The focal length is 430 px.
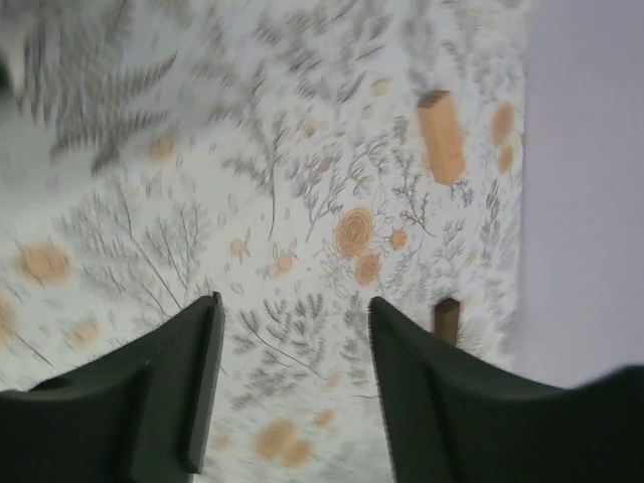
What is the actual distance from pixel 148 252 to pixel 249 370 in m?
0.122

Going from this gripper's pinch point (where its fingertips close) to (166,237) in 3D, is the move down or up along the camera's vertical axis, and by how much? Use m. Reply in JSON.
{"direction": "up", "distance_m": 0.022}

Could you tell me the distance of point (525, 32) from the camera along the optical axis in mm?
388

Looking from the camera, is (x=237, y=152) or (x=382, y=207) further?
(x=382, y=207)

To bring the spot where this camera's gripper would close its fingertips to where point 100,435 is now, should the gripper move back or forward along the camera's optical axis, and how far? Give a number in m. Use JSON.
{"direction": "back", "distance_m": 0.091}

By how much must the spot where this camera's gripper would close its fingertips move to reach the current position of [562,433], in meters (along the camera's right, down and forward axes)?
(0.035, -0.001, -0.103)

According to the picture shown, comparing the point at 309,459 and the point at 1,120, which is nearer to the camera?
the point at 1,120

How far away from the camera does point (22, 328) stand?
0.202 metres

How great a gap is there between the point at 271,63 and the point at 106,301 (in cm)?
15.9

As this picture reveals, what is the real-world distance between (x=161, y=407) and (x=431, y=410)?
52 millimetres

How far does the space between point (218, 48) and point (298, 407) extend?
0.892 ft

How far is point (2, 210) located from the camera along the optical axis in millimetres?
183

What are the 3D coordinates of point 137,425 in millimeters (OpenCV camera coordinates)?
(-31, 31, 71)

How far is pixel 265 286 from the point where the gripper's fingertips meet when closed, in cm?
14.6

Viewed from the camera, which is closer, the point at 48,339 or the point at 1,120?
the point at 1,120

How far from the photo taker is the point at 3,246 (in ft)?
0.614

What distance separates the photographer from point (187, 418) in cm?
10.2

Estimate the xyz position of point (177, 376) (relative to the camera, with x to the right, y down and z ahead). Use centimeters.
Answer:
(-3.2, 3.0, 9.4)

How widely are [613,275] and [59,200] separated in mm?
508

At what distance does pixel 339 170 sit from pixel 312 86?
0.201ft

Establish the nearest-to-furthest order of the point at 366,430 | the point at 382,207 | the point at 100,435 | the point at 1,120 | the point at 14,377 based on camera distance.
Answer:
the point at 100,435, the point at 1,120, the point at 14,377, the point at 382,207, the point at 366,430

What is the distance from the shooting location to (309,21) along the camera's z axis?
250 millimetres

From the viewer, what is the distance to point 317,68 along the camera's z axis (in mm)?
264

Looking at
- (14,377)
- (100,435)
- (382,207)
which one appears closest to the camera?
(100,435)

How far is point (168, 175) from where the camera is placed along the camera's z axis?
226mm

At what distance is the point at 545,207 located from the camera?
483 mm

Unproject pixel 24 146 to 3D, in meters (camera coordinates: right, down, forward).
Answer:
(-0.130, -0.042, 0.181)
